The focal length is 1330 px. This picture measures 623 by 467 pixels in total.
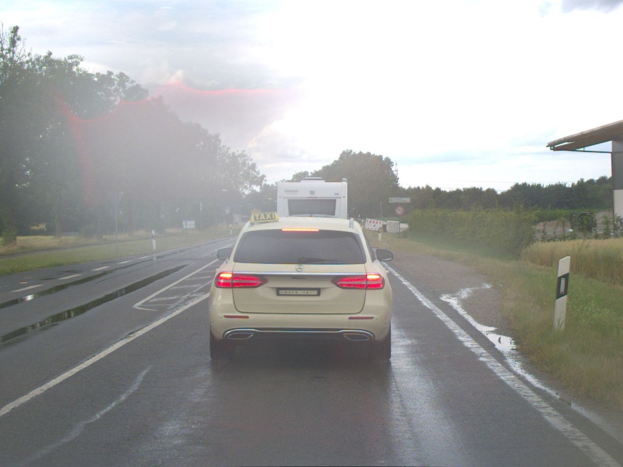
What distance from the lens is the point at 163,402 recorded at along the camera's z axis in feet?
35.0

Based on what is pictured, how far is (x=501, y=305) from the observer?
2150 centimetres

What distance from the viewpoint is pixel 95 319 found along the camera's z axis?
19.3 m

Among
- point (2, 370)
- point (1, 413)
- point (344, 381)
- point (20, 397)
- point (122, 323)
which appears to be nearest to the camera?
point (1, 413)

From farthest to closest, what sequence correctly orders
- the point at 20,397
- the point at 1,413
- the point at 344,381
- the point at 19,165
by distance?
the point at 19,165
the point at 344,381
the point at 20,397
the point at 1,413

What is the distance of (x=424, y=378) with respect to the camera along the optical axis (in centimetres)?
1241

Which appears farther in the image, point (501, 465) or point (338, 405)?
point (338, 405)

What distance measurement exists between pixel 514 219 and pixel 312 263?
147ft

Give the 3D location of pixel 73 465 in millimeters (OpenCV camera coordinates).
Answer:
(-1452, 1402, 8149)

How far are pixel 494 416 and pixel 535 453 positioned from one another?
166cm

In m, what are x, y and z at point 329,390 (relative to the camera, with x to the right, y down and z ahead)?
(0.16, 1.43, 12.27)

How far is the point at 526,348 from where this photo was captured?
14.9 meters

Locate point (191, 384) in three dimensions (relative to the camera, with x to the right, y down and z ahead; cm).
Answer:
(-109, 135, 1208)

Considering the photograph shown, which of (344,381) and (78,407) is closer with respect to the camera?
(78,407)

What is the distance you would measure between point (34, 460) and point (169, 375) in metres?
4.25

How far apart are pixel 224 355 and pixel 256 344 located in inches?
12.3

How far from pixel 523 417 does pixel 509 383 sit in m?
1.94

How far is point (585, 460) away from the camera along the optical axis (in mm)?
8156

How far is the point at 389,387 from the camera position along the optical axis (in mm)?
12122

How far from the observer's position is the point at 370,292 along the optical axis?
1252 centimetres

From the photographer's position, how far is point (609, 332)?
586 inches

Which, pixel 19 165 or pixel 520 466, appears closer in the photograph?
pixel 520 466

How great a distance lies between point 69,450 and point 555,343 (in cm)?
676
